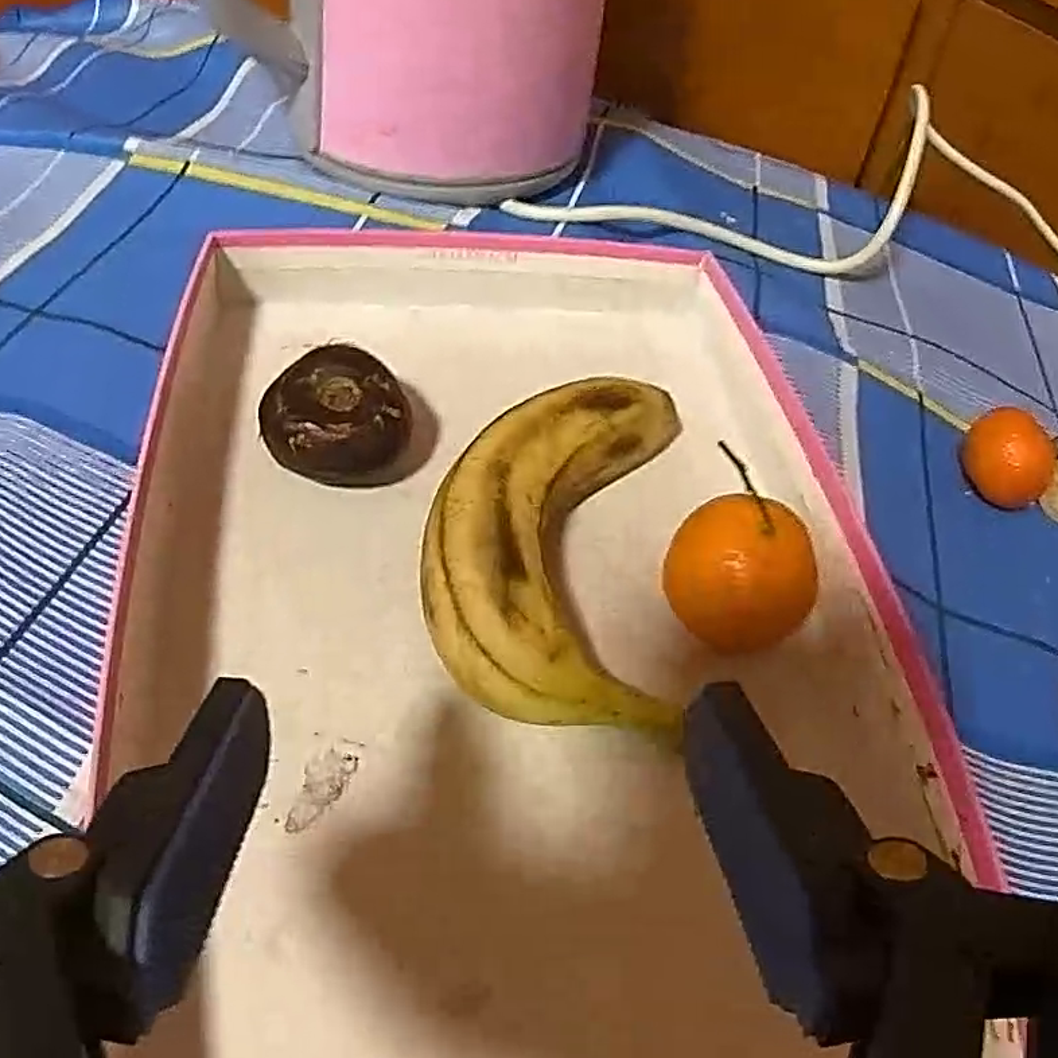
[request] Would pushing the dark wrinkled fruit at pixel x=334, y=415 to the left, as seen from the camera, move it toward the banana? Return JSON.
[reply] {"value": "no"}
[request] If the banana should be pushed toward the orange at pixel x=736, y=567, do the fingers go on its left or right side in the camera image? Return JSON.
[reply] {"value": "left"}
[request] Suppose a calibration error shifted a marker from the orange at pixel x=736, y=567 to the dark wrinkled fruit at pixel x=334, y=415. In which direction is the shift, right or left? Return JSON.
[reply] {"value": "left"}
